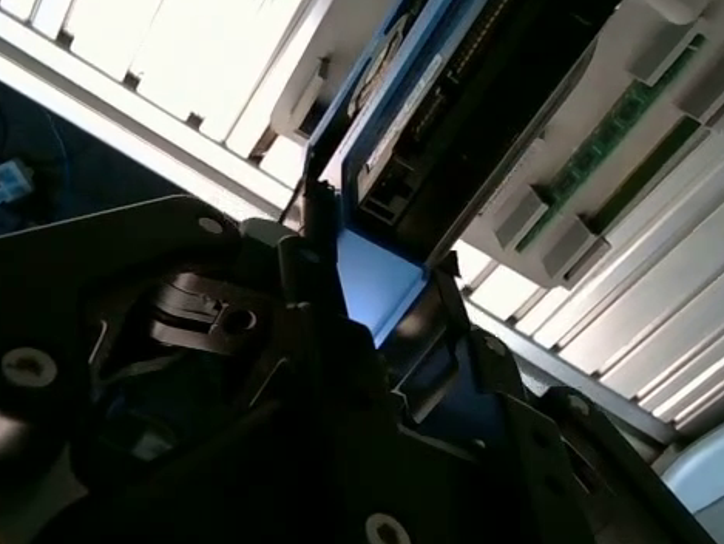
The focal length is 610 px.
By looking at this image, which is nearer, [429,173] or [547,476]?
[547,476]

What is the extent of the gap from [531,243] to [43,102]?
0.939 ft

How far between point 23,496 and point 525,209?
321 millimetres

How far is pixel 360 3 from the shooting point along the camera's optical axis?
1.015ft

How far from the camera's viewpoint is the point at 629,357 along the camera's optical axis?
0.43m

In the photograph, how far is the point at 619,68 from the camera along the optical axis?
32.9cm

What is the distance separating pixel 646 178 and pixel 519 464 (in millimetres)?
306

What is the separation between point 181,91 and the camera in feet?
1.10

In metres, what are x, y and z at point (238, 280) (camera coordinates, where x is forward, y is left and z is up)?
(0.110, 0.022, -0.002)

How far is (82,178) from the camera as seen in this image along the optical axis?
1.21 meters

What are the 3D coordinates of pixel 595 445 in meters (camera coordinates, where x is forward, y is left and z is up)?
(0.111, -0.042, -0.031)

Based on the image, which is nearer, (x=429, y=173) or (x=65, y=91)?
(x=429, y=173)

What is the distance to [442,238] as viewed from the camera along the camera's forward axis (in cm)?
13.4

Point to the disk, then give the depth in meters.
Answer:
(380, 283), 0.134 meters

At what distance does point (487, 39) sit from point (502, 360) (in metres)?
0.06

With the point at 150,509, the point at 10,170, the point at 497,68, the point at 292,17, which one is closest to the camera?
the point at 150,509

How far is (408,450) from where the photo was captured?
8.2 cm

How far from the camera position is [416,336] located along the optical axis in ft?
0.44
